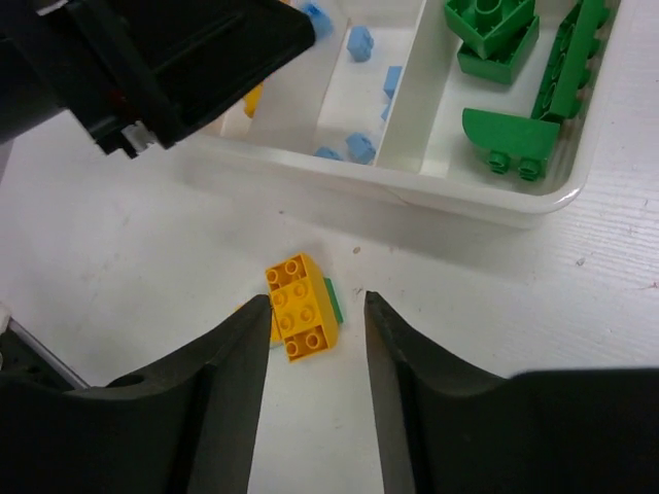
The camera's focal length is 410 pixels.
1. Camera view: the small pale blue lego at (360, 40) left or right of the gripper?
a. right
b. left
a
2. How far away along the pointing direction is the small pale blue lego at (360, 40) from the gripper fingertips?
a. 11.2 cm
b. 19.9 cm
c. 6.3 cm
b
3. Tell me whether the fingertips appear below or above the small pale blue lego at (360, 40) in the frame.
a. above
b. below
b
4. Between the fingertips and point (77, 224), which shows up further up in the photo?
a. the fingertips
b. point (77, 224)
b
